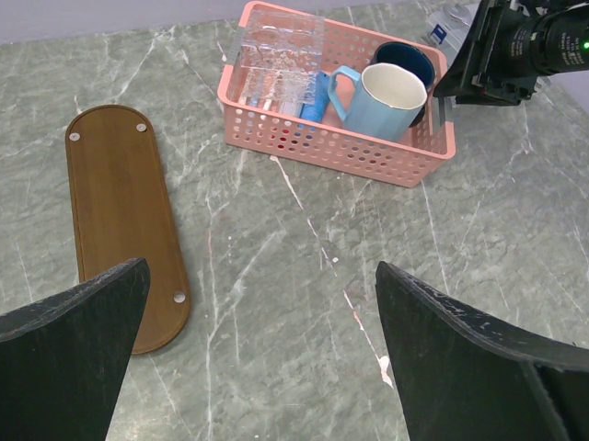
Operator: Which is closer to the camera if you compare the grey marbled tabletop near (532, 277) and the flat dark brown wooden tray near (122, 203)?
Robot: The closer one is the flat dark brown wooden tray.
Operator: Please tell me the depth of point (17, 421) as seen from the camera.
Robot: 7.3 centimetres, roughly.
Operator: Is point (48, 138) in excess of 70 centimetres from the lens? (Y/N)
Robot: N
